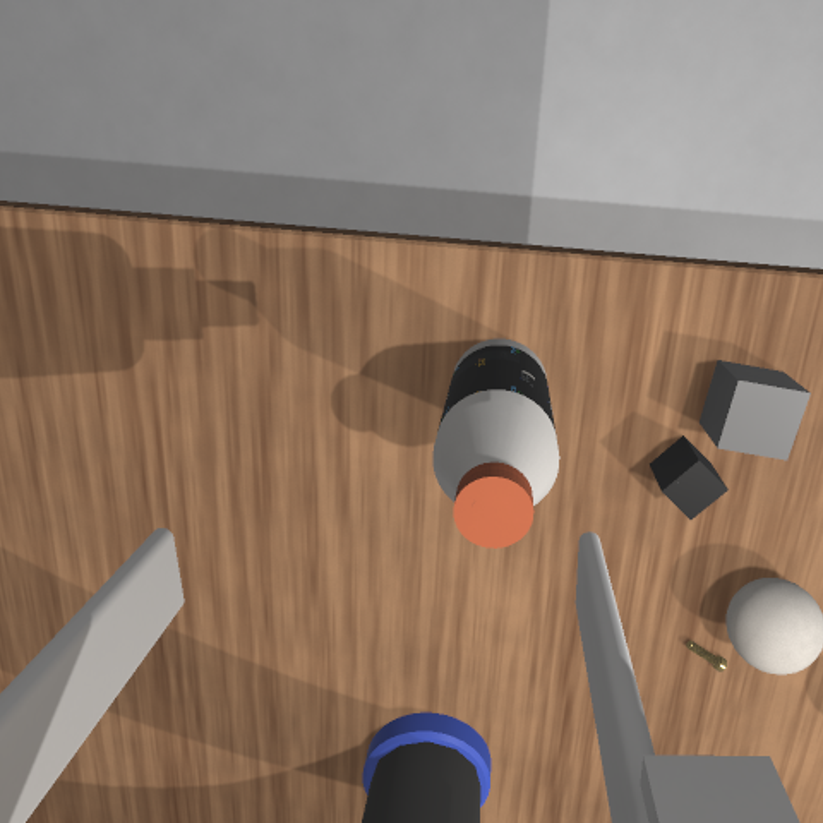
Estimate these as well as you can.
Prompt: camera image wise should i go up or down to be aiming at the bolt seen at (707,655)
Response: down

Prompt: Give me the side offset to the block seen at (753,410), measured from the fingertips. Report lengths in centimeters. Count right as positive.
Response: 15.7

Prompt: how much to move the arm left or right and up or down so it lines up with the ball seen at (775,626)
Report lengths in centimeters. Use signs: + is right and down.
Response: [18.1, 17.8]

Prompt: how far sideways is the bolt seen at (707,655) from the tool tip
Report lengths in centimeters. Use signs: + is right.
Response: 16.0

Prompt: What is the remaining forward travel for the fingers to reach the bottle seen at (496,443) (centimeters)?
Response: 14.2

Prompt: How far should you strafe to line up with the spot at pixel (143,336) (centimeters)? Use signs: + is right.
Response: -18.2

